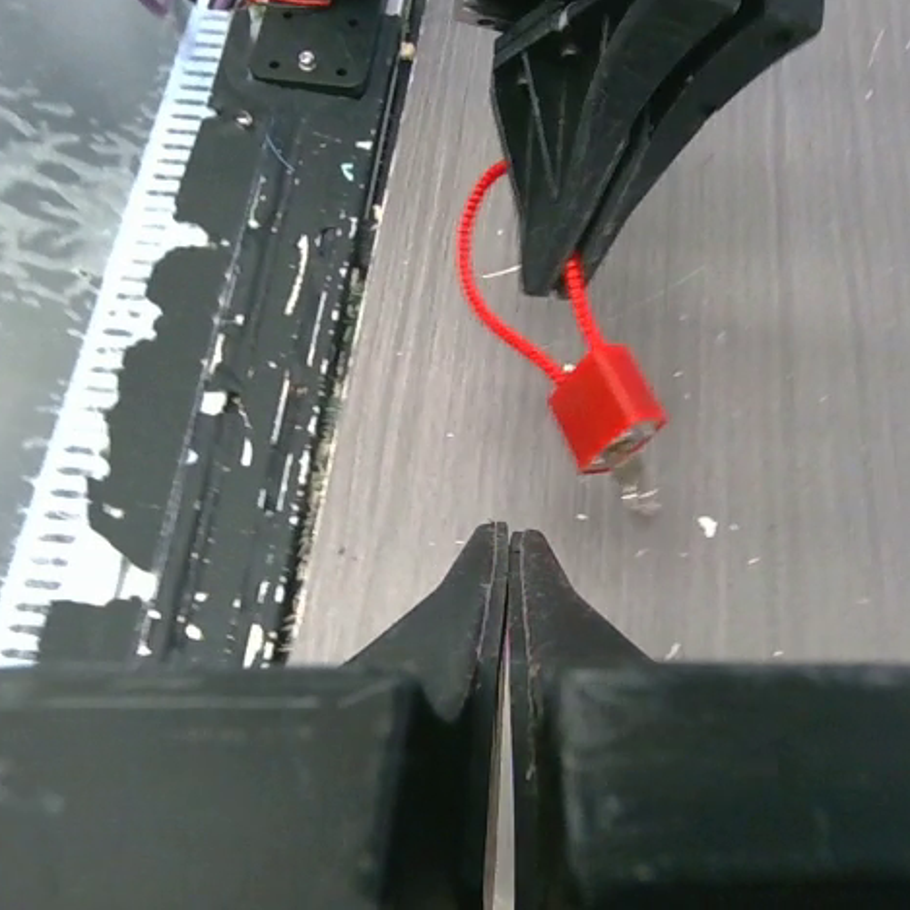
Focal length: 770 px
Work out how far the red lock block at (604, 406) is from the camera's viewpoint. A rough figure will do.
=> 24cm
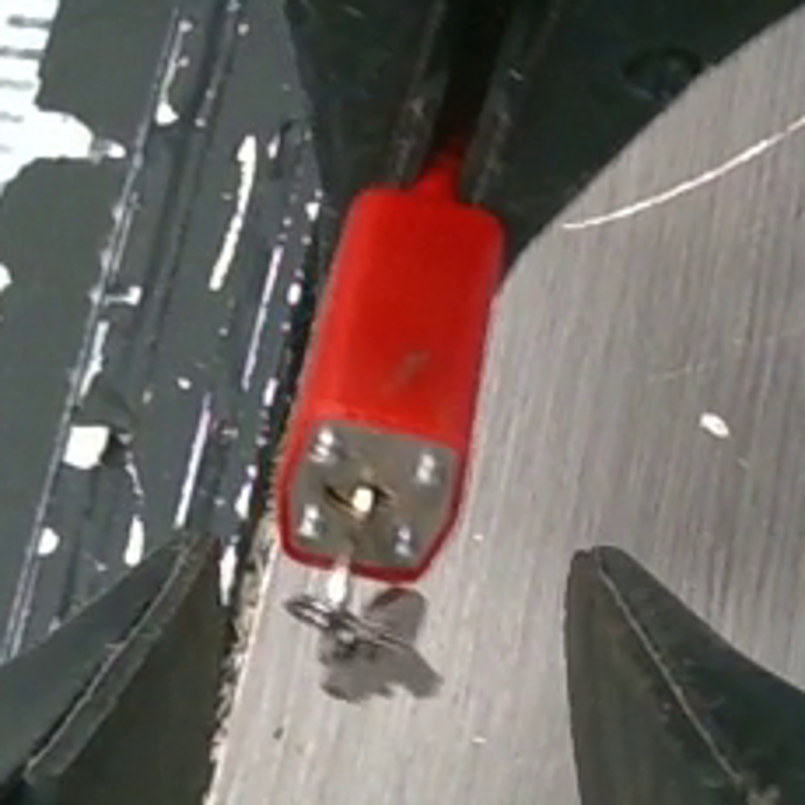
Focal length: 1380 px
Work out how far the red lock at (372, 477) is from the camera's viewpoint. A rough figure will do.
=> 14cm
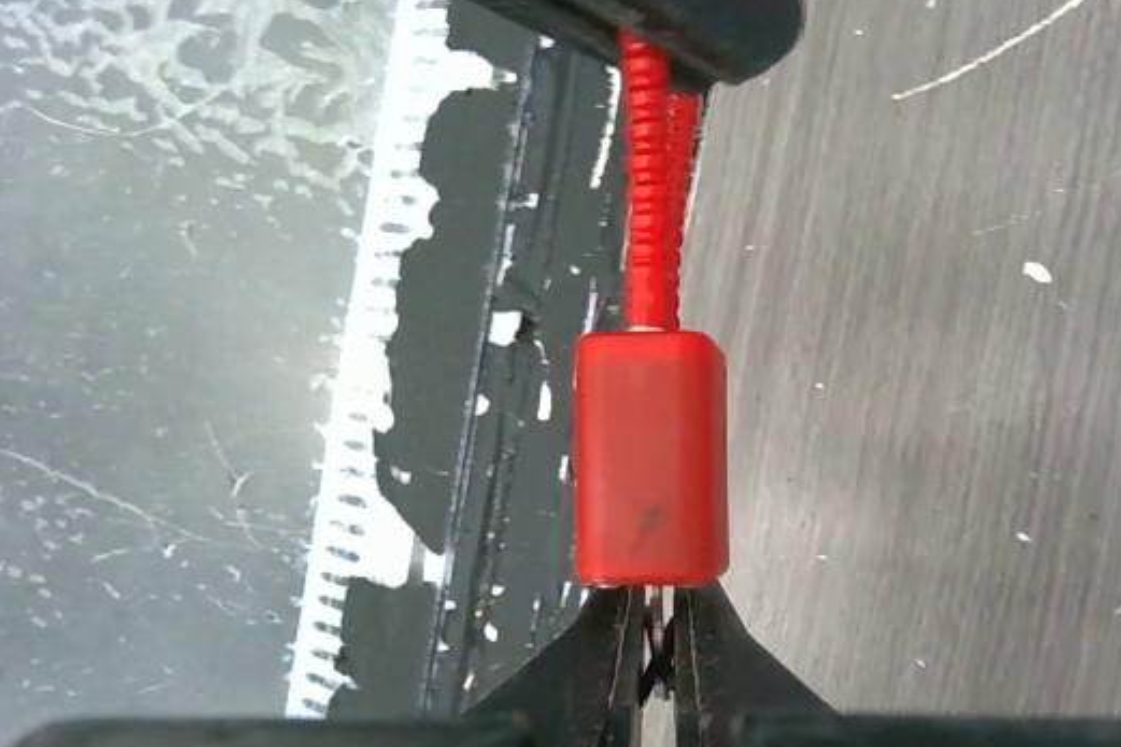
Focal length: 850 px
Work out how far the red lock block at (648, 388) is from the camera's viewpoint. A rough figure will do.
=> 10cm
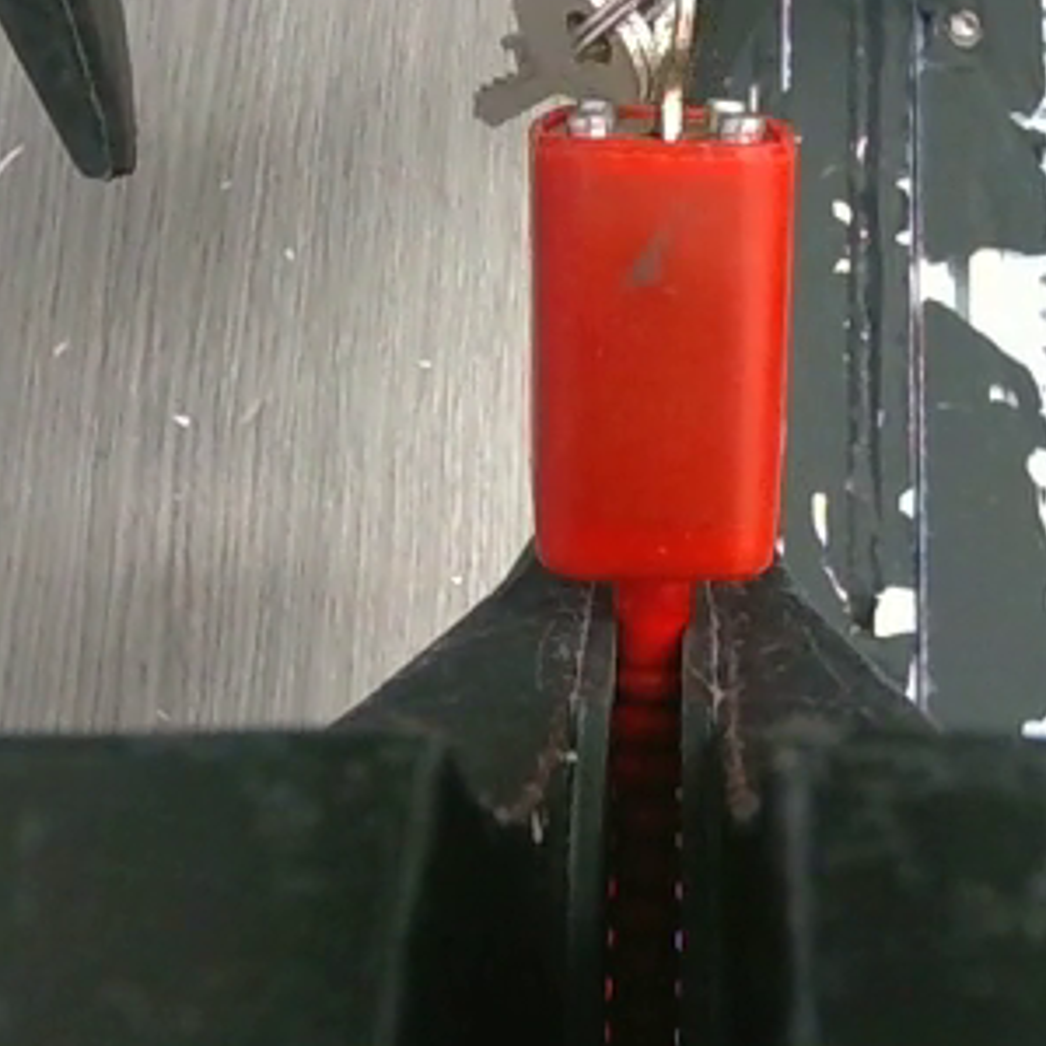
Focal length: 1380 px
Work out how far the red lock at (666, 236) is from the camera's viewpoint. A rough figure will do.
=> 9cm
